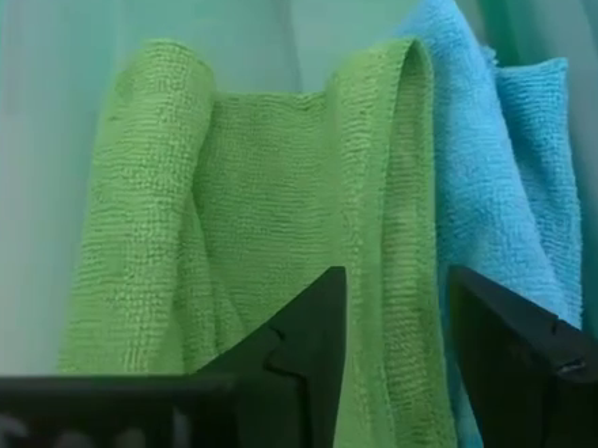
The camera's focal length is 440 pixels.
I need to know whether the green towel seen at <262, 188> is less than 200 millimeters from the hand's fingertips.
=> Yep
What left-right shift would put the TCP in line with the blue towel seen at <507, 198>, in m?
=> Right: 0.033 meters
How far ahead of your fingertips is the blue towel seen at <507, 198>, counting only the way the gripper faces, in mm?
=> 22 millimeters
